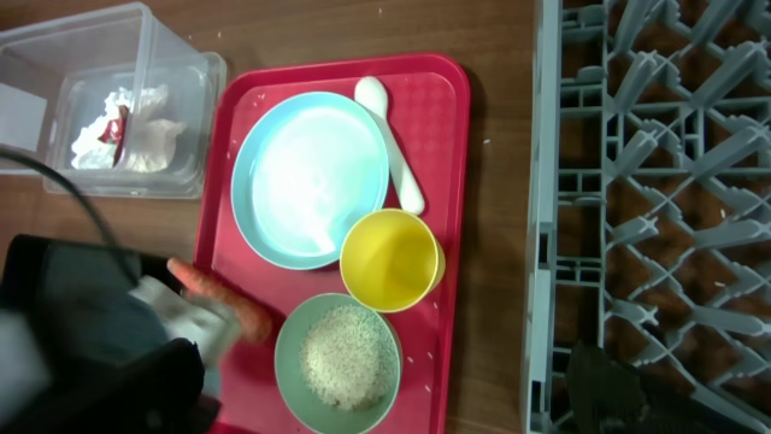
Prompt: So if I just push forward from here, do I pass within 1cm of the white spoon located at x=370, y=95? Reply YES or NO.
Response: NO

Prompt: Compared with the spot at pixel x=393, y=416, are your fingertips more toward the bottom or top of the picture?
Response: Top

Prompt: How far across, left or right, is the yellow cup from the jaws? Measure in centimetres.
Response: Right by 0.9cm

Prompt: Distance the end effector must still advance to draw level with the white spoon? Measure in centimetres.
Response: 33.8cm

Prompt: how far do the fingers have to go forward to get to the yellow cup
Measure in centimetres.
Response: 24.0cm

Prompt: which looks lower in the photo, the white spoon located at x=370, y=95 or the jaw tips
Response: The jaw tips

